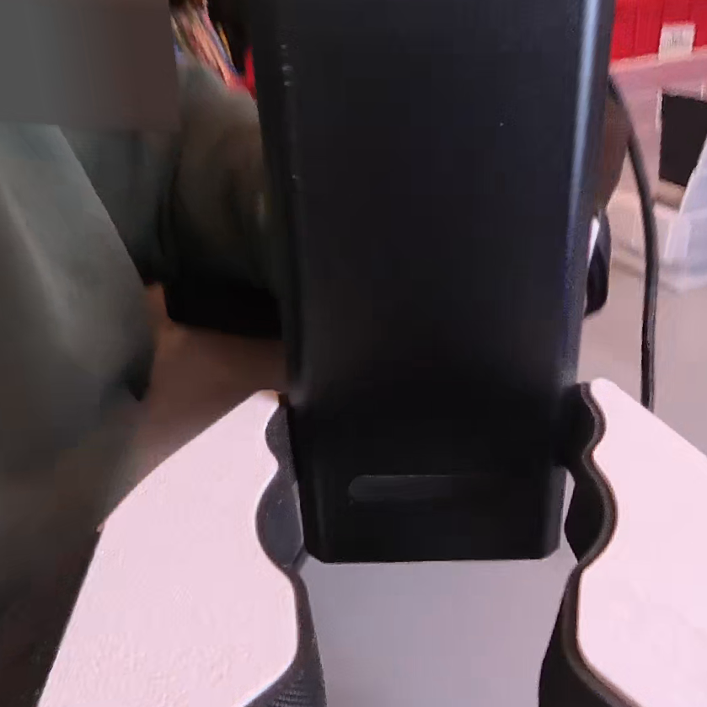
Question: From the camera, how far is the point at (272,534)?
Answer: about 95mm

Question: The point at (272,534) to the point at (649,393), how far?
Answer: about 264mm

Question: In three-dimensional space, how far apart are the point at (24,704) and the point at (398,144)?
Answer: about 81mm

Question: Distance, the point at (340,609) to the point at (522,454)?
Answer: about 149mm

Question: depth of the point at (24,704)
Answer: about 69mm

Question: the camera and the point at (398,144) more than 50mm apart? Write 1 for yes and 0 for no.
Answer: 1

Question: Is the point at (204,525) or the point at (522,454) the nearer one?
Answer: the point at (204,525)

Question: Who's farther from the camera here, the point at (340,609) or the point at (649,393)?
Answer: the point at (649,393)

